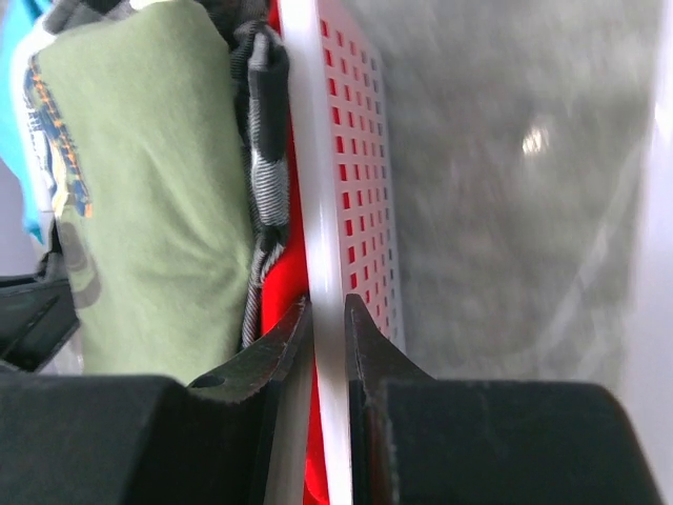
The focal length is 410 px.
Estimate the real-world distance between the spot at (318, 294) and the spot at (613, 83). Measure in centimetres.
14.8cm.
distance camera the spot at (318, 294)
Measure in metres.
0.134m.
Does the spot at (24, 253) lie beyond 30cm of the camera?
Yep.
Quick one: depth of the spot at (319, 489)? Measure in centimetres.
15.5cm.
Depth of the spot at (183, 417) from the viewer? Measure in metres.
0.039m.
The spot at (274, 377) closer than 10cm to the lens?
Yep.
